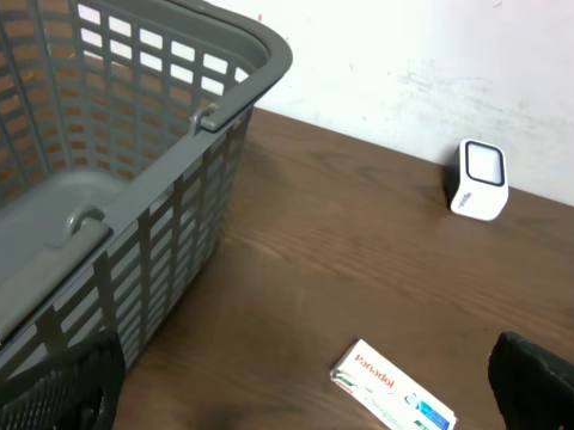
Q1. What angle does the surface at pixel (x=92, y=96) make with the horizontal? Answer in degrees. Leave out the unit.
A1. 86

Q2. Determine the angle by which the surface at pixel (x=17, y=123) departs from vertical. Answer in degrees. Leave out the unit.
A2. 3

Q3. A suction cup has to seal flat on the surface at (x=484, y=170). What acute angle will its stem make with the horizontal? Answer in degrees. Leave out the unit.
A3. 73

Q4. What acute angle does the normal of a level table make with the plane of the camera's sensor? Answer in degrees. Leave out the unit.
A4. 45

